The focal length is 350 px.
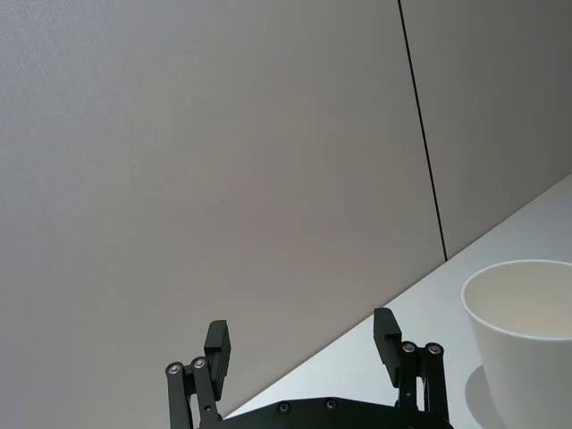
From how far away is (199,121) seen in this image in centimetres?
31.4

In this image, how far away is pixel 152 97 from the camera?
0.957 ft

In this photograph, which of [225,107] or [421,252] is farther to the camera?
[421,252]

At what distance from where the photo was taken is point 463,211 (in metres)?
0.513

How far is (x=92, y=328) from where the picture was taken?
0.284 metres

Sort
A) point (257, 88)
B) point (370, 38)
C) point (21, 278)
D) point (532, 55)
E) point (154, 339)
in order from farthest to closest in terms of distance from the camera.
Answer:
point (532, 55)
point (370, 38)
point (257, 88)
point (154, 339)
point (21, 278)

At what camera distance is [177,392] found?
0.152 meters

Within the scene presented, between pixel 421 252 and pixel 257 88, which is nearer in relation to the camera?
pixel 257 88

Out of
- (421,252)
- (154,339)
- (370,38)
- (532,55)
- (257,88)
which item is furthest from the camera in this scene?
(532,55)

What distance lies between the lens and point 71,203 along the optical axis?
269mm

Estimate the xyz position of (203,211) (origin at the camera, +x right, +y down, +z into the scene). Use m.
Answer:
(-0.077, 0.002, 0.323)

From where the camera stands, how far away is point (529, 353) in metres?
0.211

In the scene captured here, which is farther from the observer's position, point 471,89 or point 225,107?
point 471,89

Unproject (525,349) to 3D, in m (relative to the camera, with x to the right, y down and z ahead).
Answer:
(0.145, 0.086, 0.212)

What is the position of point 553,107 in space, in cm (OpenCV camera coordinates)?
(44.8, -17.1, 58.6)

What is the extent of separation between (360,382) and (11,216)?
0.337 m

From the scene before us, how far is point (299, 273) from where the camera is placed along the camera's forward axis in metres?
0.382

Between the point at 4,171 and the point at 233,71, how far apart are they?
19.6cm

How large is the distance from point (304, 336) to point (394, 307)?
0.416 ft

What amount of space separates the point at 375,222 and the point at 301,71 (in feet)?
0.644

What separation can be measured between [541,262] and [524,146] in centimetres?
38.5

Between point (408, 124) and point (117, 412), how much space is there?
0.432m

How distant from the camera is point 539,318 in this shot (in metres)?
0.268
